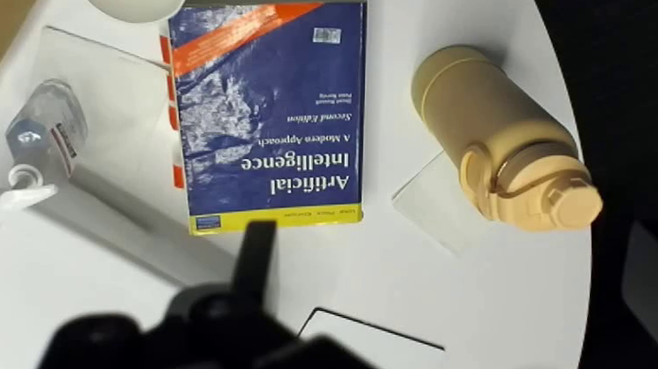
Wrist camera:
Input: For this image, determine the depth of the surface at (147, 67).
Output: approximately 635 millimetres
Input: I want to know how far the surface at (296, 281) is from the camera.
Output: approximately 797 millimetres
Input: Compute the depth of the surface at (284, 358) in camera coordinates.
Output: approximately 95 millimetres
